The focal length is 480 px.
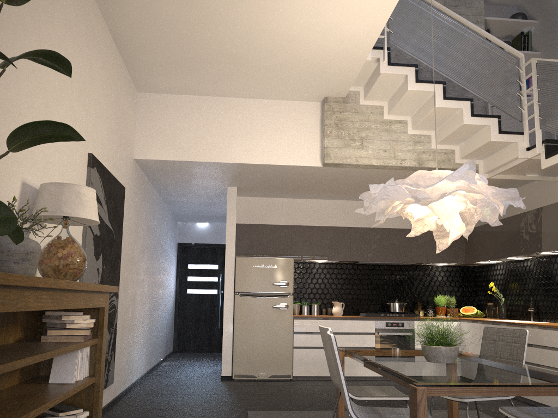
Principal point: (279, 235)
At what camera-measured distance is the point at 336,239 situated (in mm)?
7331

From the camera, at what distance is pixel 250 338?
262 inches

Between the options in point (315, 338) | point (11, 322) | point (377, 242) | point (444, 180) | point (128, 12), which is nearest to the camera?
point (11, 322)

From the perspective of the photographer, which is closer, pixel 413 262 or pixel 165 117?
pixel 165 117

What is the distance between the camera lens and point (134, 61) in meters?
5.03

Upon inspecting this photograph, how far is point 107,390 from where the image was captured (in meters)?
4.78

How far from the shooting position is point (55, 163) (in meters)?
3.25

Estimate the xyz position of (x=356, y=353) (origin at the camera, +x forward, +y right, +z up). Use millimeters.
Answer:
(3599, 579, -881)

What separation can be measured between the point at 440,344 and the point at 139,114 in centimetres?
435

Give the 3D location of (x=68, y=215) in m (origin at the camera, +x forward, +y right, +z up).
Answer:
(2.74, -1.20, 0.12)

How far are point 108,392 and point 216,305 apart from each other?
542 cm

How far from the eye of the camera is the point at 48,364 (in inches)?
118

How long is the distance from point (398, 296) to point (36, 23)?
6.23 meters

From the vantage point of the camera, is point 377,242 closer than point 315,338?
No

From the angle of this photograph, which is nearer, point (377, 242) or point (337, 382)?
point (337, 382)

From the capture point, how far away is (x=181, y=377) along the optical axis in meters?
6.78

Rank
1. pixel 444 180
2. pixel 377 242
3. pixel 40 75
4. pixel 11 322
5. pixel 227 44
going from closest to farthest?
pixel 11 322, pixel 40 75, pixel 444 180, pixel 227 44, pixel 377 242

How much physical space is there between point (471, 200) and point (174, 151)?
3.59 m

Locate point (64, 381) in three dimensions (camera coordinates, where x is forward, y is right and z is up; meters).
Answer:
(2.70, -1.20, -0.82)

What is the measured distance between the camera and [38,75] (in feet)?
9.60

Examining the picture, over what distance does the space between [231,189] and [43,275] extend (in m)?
4.37

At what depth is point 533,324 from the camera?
17.5ft

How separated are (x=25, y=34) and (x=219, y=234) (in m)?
7.65
